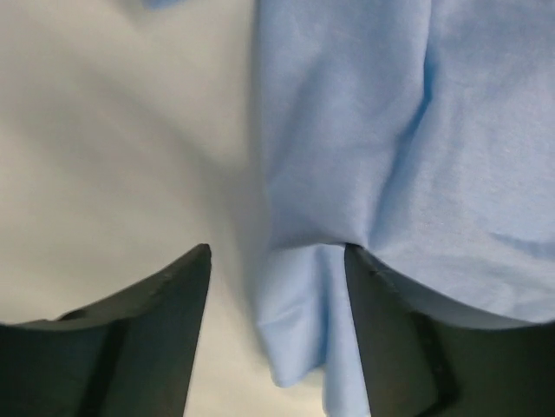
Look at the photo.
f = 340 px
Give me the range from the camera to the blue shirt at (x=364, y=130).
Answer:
Depth: 14.4cm.
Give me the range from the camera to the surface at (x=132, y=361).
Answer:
Depth: 6.3cm.
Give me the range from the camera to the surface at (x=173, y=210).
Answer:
Depth: 17.5cm.
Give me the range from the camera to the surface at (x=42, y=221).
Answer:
Depth: 17.1cm.
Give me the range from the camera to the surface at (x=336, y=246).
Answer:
Depth: 17.2cm.
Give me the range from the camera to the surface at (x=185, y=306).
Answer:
Depth: 9.7cm.
